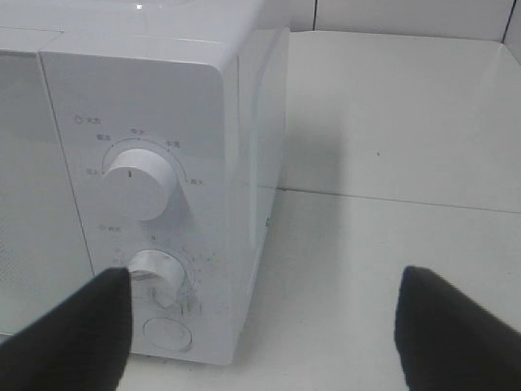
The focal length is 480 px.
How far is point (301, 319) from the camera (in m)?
0.415
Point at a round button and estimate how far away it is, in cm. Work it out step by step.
Position in the image: (166, 332)
Edge pixels: (144, 335), (190, 335)
Span in the image = 190 - 144 = 46 px
Physical span ≈ 3.5 cm
Distance = focal length · physical span / span in the image = 480 · 3.5 / 46 = 36.5 cm
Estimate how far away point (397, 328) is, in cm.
12.0
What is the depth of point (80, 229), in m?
0.303
